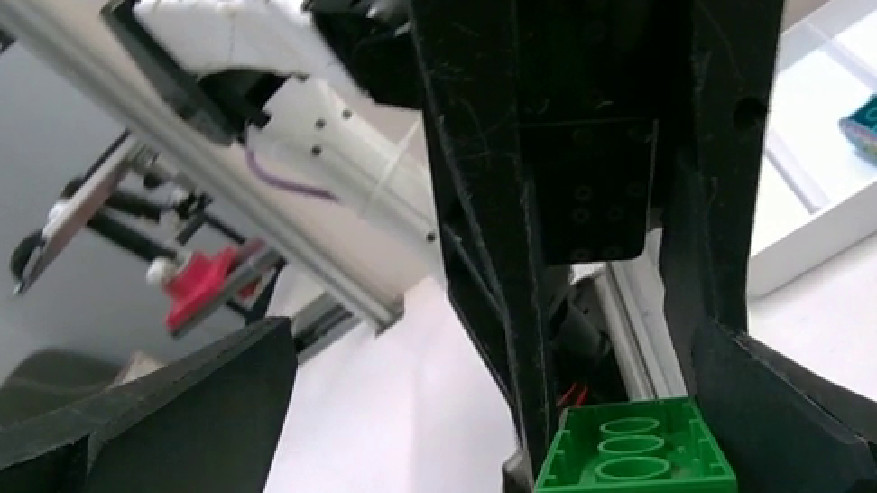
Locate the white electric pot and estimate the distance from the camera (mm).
No white electric pot in view, so I can't say.
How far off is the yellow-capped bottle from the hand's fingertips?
I can't see the yellow-capped bottle here.
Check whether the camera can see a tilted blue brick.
No
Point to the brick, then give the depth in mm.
(637, 479), 110 mm
